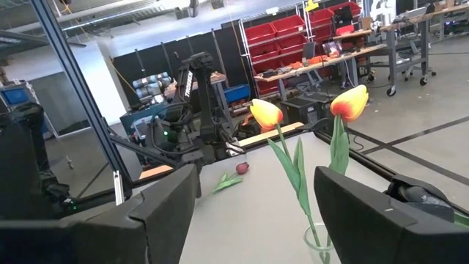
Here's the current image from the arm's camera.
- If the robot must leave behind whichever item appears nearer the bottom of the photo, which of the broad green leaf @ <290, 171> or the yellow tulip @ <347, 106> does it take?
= the yellow tulip
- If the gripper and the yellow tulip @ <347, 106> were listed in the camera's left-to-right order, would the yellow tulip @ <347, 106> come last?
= yes
